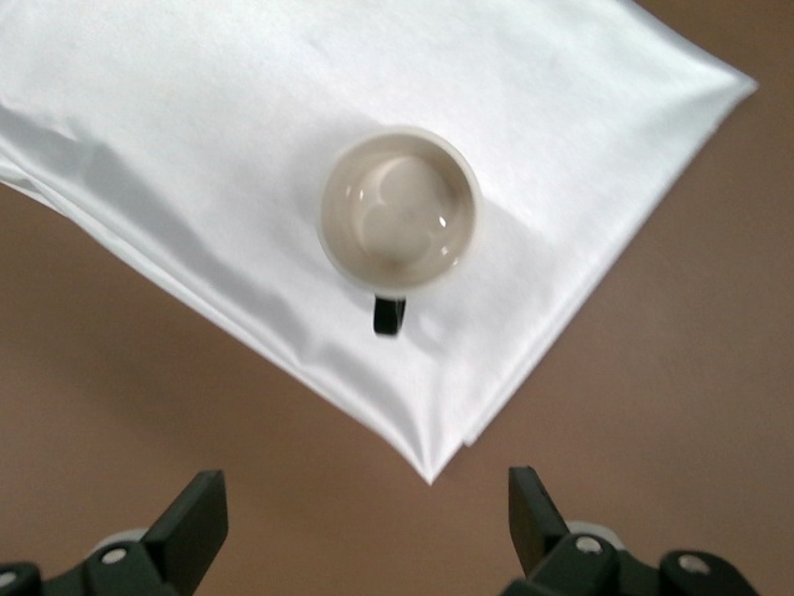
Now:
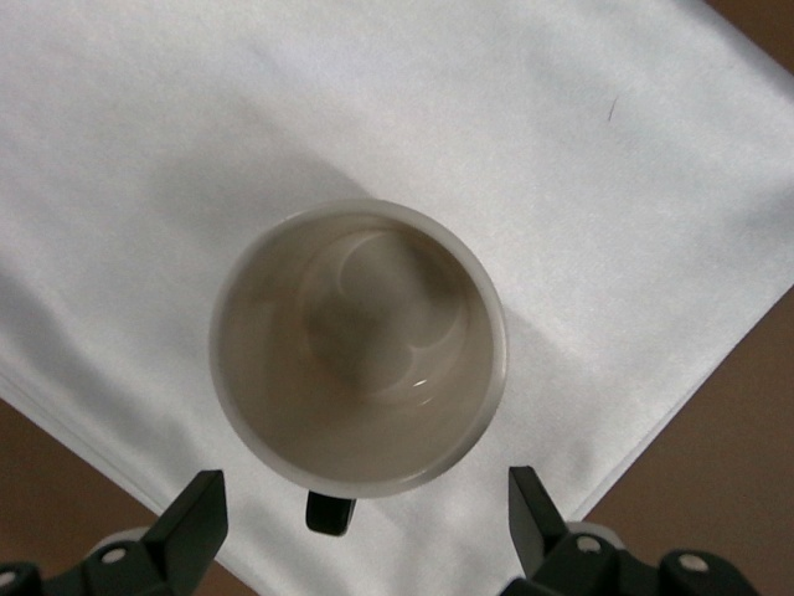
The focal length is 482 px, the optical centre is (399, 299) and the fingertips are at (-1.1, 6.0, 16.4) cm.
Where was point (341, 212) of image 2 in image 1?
[381, 141]
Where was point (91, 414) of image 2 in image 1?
[224, 295]
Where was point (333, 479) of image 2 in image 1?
[390, 288]
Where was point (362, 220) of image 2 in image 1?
[393, 148]
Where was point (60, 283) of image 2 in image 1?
[197, 212]
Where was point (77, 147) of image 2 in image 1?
[199, 119]
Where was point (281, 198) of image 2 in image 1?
[336, 141]
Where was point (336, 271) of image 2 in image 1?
[377, 186]
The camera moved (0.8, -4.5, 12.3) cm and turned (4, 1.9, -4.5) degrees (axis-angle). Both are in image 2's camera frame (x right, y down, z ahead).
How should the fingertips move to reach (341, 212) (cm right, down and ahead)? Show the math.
Match in image 1: (381, 141)
Lens distortion: small
With the camera's turn undone = (381, 141) rotated by (-4, -1.9, 4.5) degrees = (376, 176)
Disparity in y = 176 − 212 = -36 px
Pixels from centre = 176 − 299 = -123 px
Depth = (focal length × move down − pixels from centre × move ahead) ÷ disparity = (482 × (-4.5) − (-123) × 12.3) ÷ (-36) = (-2169 − (-1512.9)) ÷ (-36) = -656.1 ÷ (-36) = 18.2 cm
Right of the camera = (x − centre x) × depth ÷ focal length = (341 − 399) × 18.2 ÷ 482 = -2.2 cm
Down from the camera = (y − centre y) × depth ÷ focal length = (212 − 299) × 18.2 ÷ 482 = -3.3 cm
From the fingertips = (right, down, depth) − fingertips = (-2.2, -3.3, 18.2) − (-1.1, 6.0, 16.4) = (-1.1, -9.3, 1.8) cm
Between the fingers? no
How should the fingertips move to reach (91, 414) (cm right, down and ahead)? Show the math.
Match in image 1: (224, 295)
Lens distortion: small
With the camera's turn undone = (224, 295) rotated by (-4, -1.9, 4.5) degrees = (205, 314)
Disparity in x = 205 − 91 = 114 px
Pixels from centre = 205 − 399 = -194 px
Depth = (focal length × move right − pixels from centre × move ahead) ÷ disparity = (482 × 0.8 − (-194) × 12.3) ÷ 114 = (385.6 − (-2386.2)) ÷ 114 = 2771.8 ÷ 114 = 24.3 cm
Right of the camera ≈ -15.7 cm
Down from the camera ≈ 5.9 cm
From the fingertips = (right, down, depth) − fingertips = (-15.7, 5.9, 24.3) − (-1.1, 6.0, 16.4) = (-14.6, -0.1, 7.9) cm
Between the fingers? no
